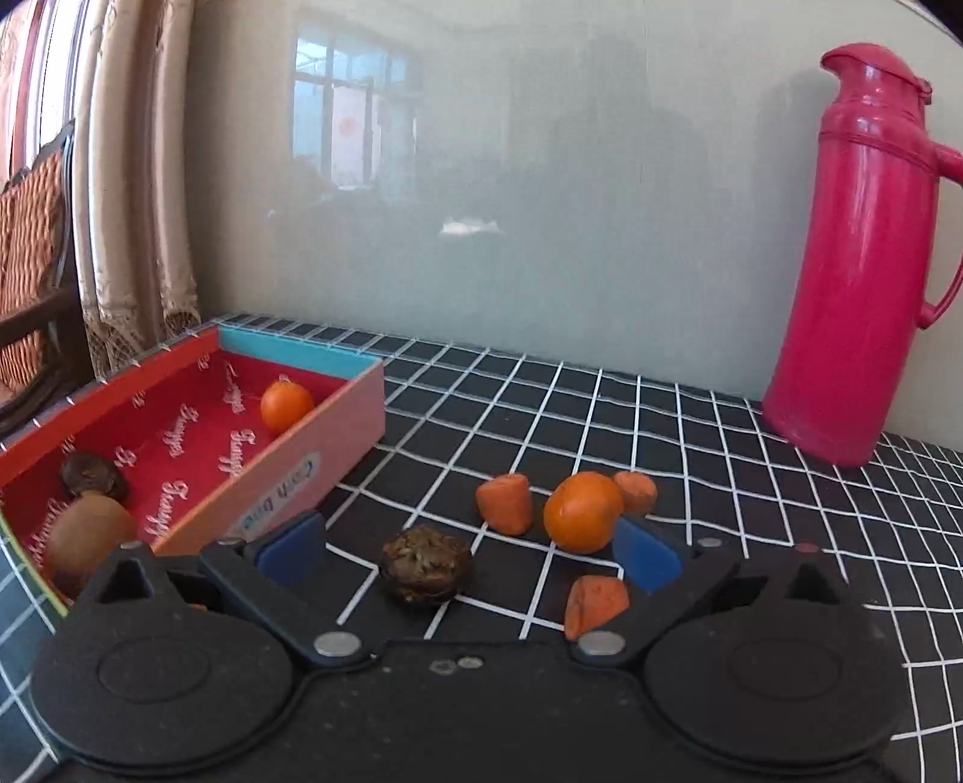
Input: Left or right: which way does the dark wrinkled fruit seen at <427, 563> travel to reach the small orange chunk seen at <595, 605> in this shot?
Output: right
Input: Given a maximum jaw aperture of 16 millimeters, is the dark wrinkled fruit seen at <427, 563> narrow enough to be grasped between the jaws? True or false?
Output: false
